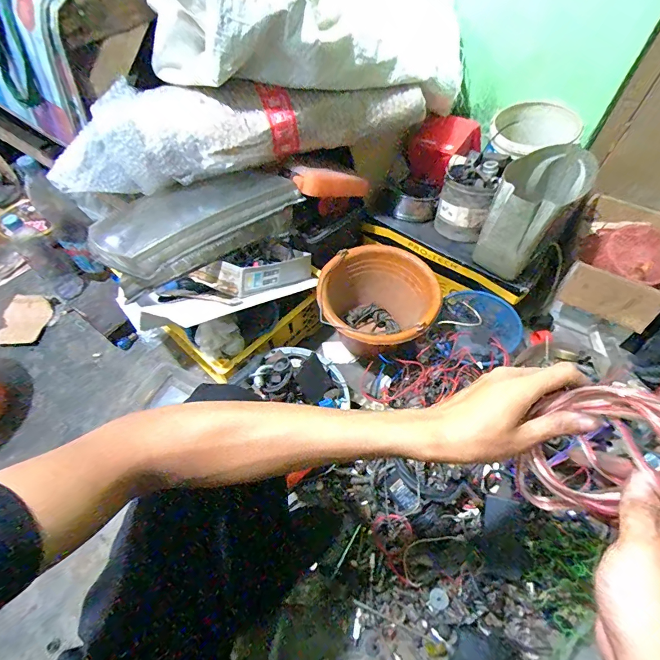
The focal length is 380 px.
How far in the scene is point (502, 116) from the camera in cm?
83.7

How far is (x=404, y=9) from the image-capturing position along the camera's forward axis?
2.691ft

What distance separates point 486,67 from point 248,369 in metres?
0.880

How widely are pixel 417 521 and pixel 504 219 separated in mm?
558

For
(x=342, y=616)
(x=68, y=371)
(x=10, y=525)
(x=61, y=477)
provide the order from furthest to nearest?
(x=68, y=371)
(x=342, y=616)
(x=61, y=477)
(x=10, y=525)

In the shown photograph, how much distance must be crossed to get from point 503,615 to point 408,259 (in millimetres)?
663

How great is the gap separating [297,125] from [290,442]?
0.600 m

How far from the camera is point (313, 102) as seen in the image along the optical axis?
682 mm

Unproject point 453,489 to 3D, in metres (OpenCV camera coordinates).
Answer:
(0.202, 0.261, 0.627)

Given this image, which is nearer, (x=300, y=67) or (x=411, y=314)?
(x=300, y=67)

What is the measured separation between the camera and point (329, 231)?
33.33 inches

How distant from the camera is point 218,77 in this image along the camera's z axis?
0.596 metres

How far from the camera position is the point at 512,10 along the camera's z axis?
828mm

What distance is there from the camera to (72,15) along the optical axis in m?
0.538

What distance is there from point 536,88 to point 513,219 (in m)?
0.414

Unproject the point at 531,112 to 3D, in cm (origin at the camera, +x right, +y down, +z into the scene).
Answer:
(43.0, -46.4, 81.7)

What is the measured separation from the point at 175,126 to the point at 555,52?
819 millimetres

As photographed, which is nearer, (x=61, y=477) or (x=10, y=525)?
(x=10, y=525)

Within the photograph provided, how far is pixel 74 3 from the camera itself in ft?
1.752

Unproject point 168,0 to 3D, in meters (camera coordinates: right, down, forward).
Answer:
(-0.247, -0.506, 0.586)

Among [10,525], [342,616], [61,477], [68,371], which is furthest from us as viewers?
[68,371]

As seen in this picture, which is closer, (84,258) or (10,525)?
(10,525)

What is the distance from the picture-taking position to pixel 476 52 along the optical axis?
2.891 ft
